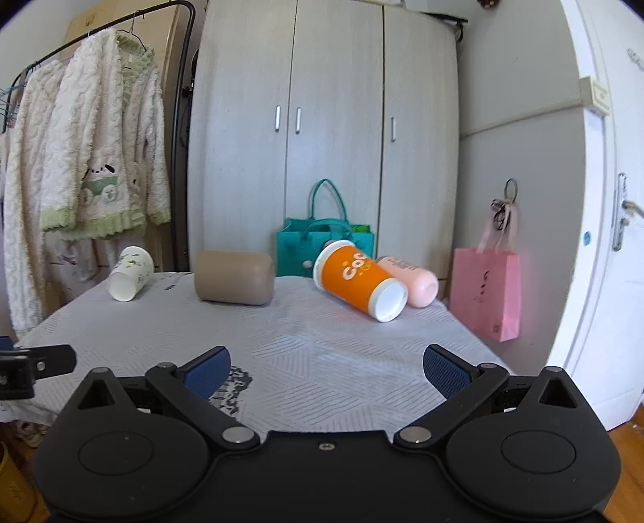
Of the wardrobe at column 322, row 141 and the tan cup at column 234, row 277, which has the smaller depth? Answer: The tan cup is closer.
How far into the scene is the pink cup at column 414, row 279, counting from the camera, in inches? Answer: 17.1 in or so.
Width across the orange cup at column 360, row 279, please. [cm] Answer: I'd put it at 7.2 cm.
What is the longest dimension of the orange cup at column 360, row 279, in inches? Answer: close to 6.1 in
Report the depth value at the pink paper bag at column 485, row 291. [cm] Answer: About 86.4 cm from the camera.
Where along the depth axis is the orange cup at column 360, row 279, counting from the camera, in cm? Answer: Roughly 40.5 cm from the viewpoint.
